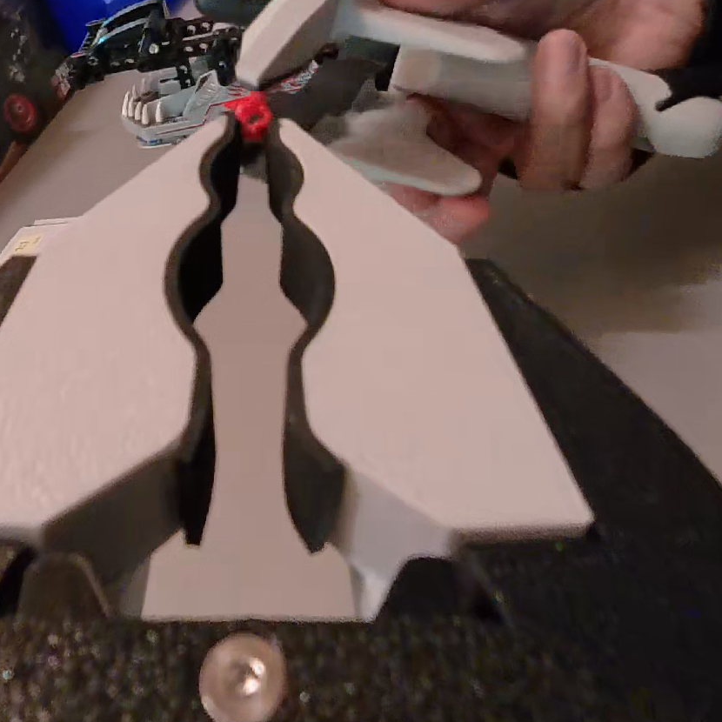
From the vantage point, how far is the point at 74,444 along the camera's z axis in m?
0.07

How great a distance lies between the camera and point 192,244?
0.10 m

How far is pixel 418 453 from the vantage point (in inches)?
3.02

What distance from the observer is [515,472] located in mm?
76

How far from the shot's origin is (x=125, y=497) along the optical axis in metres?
0.07

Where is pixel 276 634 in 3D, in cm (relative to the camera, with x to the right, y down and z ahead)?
(-0.7, 2.0, 5.8)

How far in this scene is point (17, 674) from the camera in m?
0.05

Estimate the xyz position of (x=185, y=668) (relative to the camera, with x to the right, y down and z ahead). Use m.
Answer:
(-0.013, 0.021, 0.056)

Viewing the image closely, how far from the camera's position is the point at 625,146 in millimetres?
223

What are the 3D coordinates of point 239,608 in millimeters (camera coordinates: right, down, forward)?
(-38, 68, 222)

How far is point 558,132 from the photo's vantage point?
0.706 feet

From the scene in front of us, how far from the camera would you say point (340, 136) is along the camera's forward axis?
7.25 inches
